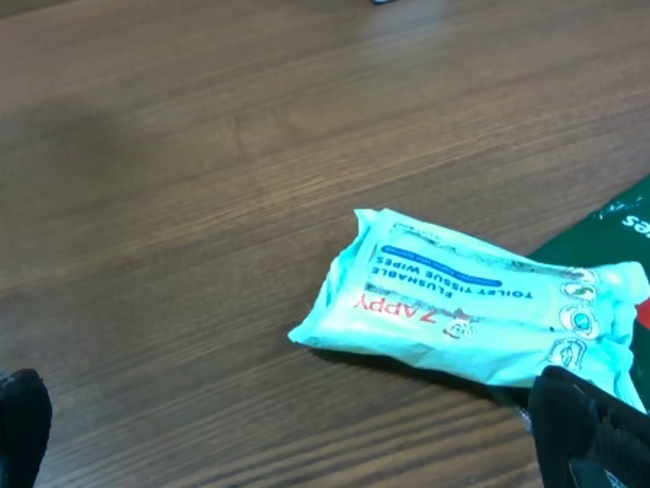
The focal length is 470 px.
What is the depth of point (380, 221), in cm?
21.6
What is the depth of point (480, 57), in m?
0.35
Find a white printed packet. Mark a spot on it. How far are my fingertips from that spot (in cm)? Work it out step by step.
Where the fingertips would meet: at (288, 394), depth ≈ 9.5 cm
White printed packet: at (438, 301), depth ≈ 18.2 cm
Ahead = object depth - fingertip depth = 18.2 - 9.5 = 8.7 cm
Right of the fingertips ≈ 5.7 cm
Down from the fingertips ≈ -0.5 cm
Straight-line distance = sqrt(ahead^2 + right^2 + down^2) = sqrt(8.7^2 + 5.7^2 + (-0.5)^2) = 10.4 cm
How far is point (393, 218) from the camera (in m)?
0.21
